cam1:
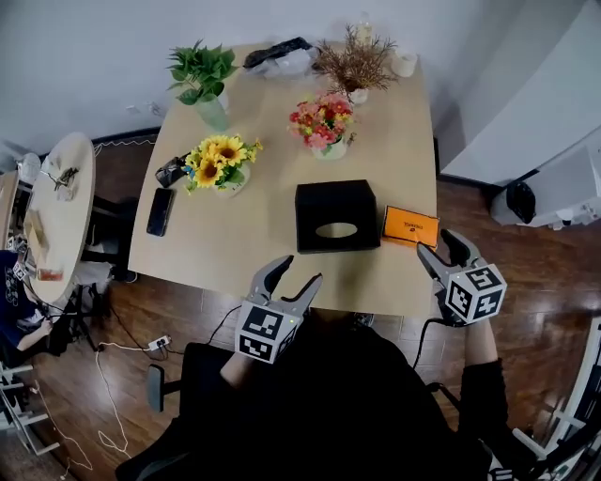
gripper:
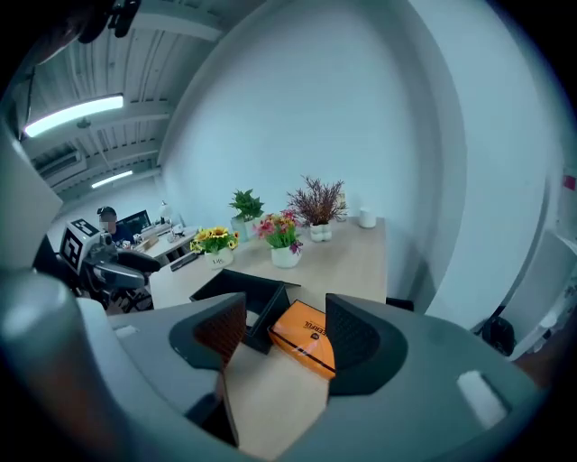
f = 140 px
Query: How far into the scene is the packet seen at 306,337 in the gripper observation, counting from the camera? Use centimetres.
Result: 18.2
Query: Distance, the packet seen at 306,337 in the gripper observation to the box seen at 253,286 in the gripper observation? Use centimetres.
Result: 18.6
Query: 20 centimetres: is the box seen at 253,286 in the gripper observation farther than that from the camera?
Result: yep
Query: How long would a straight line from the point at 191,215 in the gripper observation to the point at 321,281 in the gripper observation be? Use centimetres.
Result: 281.1
